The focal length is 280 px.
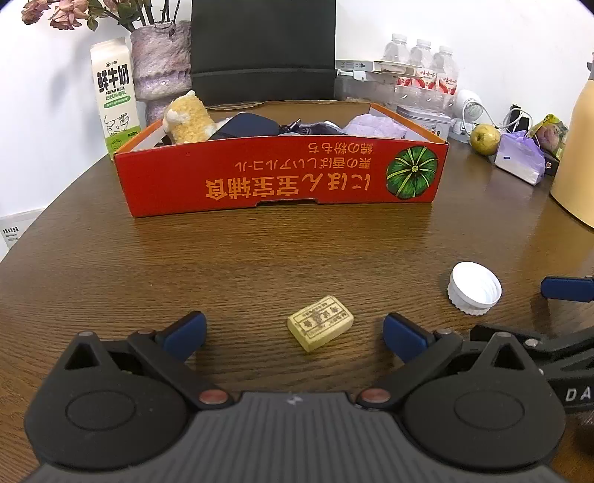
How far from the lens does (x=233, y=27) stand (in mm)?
352

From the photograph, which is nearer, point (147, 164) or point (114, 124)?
point (147, 164)

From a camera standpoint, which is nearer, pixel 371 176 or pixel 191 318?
pixel 191 318

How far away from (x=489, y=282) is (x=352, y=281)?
0.333 ft

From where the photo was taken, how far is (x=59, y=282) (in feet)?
0.572

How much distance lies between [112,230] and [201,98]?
1.020 ft

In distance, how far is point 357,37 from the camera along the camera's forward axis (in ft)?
1.498

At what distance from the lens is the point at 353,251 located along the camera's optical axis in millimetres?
212

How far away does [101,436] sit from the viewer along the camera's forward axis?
3.6 centimetres

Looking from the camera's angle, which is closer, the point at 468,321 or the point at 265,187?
the point at 468,321

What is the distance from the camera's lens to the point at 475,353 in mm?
78

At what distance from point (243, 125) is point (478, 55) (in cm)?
64.3

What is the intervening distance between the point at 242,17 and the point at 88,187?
0.371 metres

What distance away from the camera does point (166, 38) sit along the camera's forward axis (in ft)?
1.094

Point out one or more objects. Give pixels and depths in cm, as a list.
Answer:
- small yellow block (320, 328): 14.2 cm
- black paper bag (261, 50): 38.3 cm
- purple packet (520, 162): 37.1 cm
- red cardboard box (281, 177): 24.1 cm
- milk carton (115, 93): 34.7 cm
- plush toy (187, 118): 29.5 cm

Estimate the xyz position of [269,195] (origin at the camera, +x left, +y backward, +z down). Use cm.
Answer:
(2.4, -25.2, -4.7)

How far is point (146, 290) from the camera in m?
0.176

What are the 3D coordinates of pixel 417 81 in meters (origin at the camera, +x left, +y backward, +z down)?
(-0.258, -0.472, -0.352)
